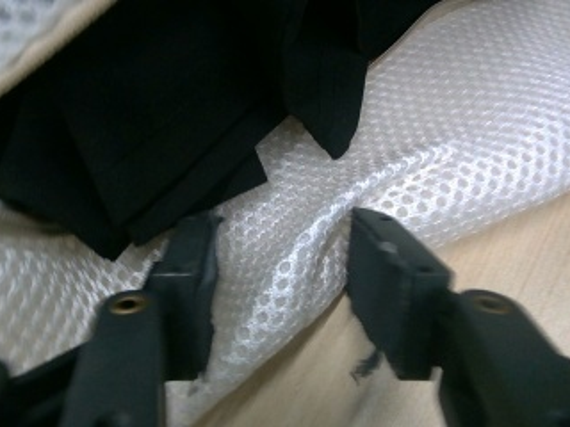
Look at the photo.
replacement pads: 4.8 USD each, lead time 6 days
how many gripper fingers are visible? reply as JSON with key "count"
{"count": 2}
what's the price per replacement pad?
4.8 USD each
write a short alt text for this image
A two-fingered gripper closing around the edge of a white mesh fabric with black cloth lying on it.
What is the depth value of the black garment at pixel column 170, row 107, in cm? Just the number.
11.2
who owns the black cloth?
I can't tell who owns it from a photo.
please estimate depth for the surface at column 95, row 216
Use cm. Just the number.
9.1
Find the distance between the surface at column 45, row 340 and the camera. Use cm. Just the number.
8.8
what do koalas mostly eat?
Koalas mostly eat eucalyptus leaves.
